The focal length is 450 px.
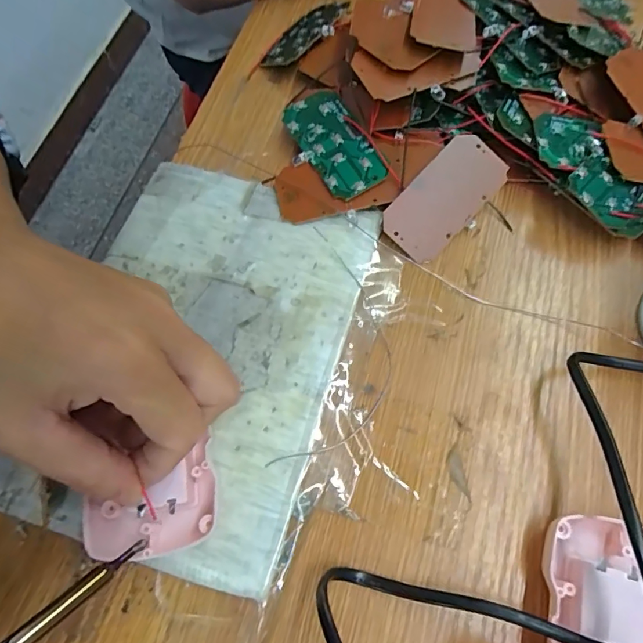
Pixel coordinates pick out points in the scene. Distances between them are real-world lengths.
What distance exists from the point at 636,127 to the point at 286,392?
0.243 m

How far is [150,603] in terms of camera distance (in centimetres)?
19.1

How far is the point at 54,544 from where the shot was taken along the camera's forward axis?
0.659 feet

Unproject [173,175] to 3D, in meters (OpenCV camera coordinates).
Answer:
(-0.089, -0.087, 0.272)

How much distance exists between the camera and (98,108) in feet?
4.224

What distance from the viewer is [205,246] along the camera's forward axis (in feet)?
0.831

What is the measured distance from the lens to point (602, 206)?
0.236m

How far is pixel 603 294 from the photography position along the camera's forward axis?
23.9 cm

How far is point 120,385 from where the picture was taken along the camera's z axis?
145 mm

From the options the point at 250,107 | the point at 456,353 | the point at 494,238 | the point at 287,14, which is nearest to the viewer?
the point at 456,353

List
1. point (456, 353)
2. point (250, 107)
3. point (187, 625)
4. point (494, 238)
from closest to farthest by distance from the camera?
point (187, 625) < point (456, 353) < point (494, 238) < point (250, 107)

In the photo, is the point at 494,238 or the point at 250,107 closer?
the point at 494,238

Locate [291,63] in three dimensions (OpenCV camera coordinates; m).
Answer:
(-0.020, -0.170, 0.300)

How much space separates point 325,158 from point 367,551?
0.678 feet

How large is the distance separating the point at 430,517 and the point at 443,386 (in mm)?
60

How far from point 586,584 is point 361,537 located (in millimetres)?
90

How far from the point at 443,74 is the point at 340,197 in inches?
3.57

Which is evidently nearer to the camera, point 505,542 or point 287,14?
point 505,542

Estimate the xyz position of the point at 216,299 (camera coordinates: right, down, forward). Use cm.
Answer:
(-5.6, -1.2, 24.0)

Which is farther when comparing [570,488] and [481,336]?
[481,336]

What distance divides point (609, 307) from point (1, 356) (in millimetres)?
266

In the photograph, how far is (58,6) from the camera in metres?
1.186

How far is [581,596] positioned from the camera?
0.178m
